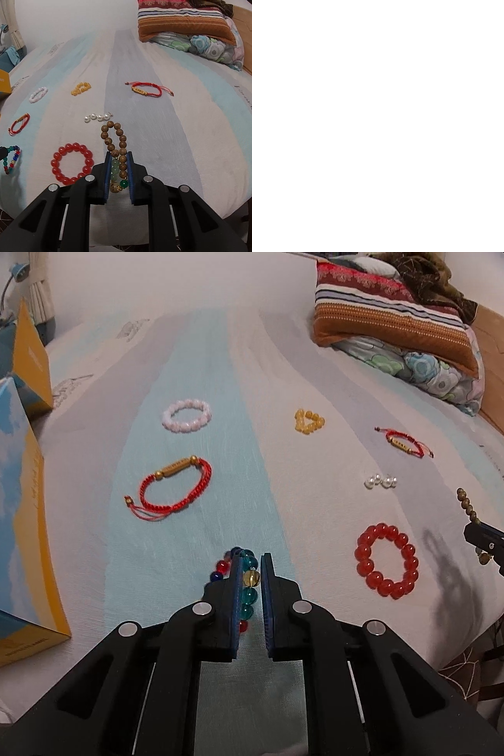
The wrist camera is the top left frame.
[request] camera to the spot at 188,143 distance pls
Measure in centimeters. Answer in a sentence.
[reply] Looking through the camera, the spot at 188,143 is about 18.6 cm away.
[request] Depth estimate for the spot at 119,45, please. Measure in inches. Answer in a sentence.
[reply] Measured from the camera, the spot at 119,45 is 23.5 in away.
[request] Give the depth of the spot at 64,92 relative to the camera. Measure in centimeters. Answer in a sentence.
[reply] Along the camera's viewing axis, the spot at 64,92 is 29.0 cm out.
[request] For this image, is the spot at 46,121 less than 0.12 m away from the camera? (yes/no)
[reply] No.
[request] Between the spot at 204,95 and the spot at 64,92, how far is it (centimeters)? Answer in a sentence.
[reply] The vector from the spot at 64,92 to the spot at 204,95 has a length of 38.6 cm.
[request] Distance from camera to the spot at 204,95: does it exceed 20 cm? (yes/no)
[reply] Yes.
